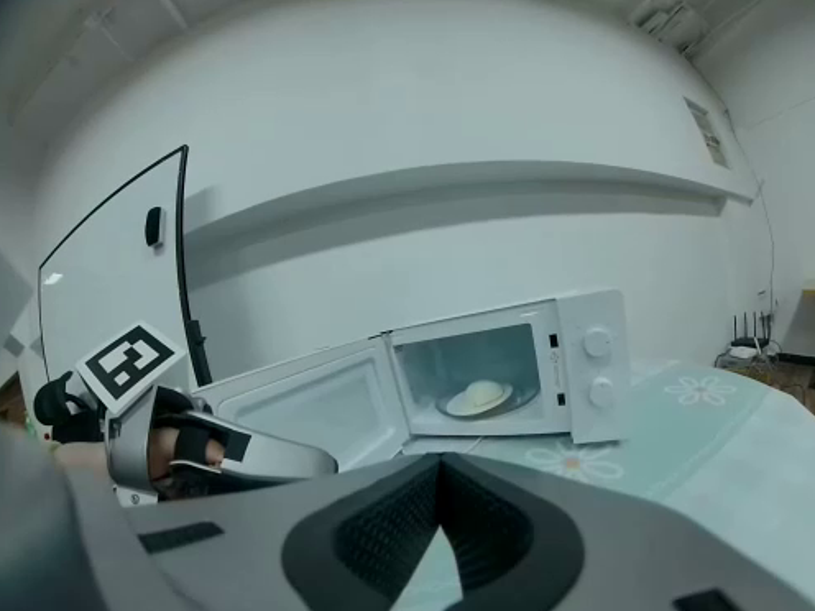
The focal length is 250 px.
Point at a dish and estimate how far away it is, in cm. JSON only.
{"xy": [480, 398], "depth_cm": 51.6}
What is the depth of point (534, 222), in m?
0.951
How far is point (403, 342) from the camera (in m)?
0.503
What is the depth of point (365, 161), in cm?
69.0
